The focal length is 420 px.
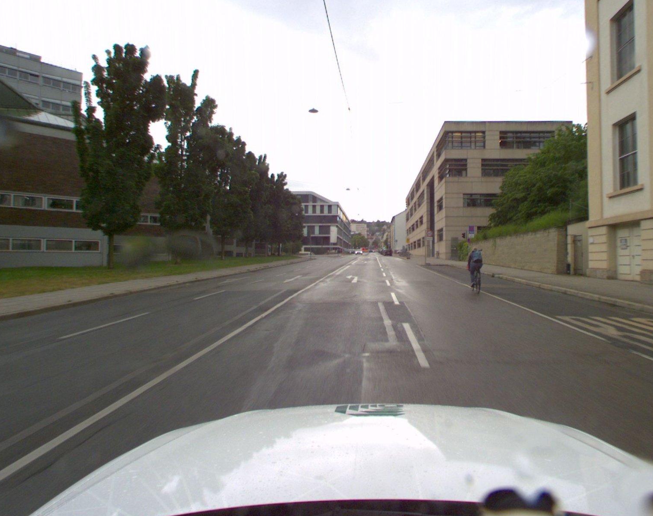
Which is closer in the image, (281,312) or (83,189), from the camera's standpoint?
(281,312)

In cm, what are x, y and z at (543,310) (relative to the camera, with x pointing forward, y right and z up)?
(989, 538, -128)

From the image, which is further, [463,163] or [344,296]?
[463,163]

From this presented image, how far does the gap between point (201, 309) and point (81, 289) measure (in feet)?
26.4

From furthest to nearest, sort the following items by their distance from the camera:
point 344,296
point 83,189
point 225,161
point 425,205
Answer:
point 425,205 → point 225,161 → point 83,189 → point 344,296

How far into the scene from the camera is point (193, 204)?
35.6 meters

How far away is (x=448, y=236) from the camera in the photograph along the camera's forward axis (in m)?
52.5

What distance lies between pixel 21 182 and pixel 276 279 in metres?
19.8

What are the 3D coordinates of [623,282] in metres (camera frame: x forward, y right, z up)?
(15.52, 11.75, -0.96)

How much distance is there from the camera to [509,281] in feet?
64.0

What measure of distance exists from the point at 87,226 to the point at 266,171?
3276 cm

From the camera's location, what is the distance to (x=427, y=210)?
235 feet

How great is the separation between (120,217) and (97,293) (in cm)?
1221

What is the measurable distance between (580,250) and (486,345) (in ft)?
61.9

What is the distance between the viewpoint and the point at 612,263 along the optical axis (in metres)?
17.6

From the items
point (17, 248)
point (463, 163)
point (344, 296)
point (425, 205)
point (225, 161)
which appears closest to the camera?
point (344, 296)

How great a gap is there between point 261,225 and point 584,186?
41196mm

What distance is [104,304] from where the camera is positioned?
13923 millimetres

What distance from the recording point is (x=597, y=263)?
60.9ft

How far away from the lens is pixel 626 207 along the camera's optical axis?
53.8ft

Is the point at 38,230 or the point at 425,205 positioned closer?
the point at 38,230

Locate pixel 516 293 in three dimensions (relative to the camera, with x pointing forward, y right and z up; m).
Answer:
(14.09, 6.67, -1.22)

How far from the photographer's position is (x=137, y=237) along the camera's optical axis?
4047 centimetres
